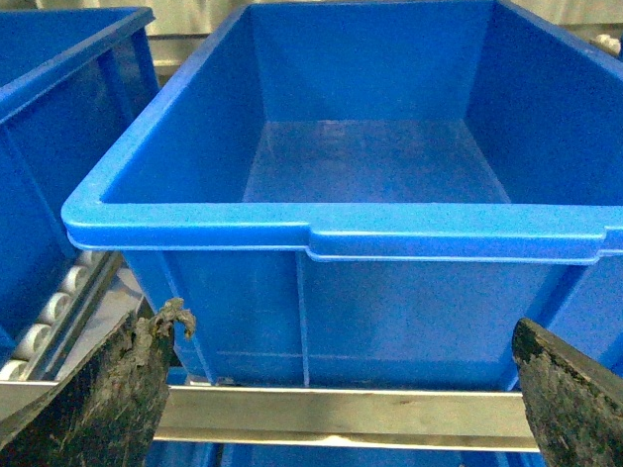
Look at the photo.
Pixel <220, 345> — depth, in inches? Answer in JSON. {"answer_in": 9.9}
Depth reading at pixel <163, 245>, in inches? Answer in JSON. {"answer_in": 6.9}
does pixel <212, 226> sit further than 10 inches away from the lens
Answer in JSON. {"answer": false}
